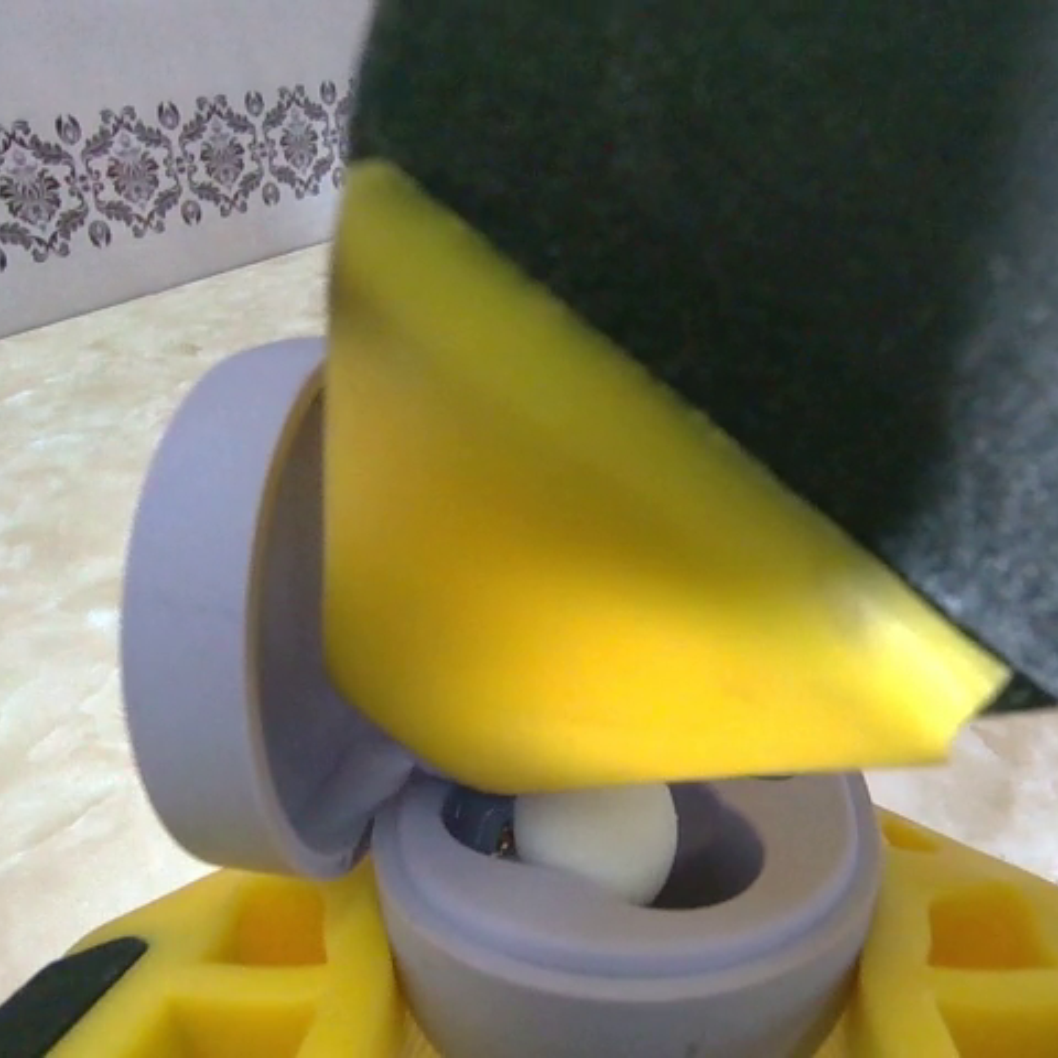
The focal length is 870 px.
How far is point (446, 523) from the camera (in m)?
0.038
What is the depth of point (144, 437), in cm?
40.3
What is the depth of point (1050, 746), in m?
0.288
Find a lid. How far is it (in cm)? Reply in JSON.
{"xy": [265, 772], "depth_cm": 5.1}
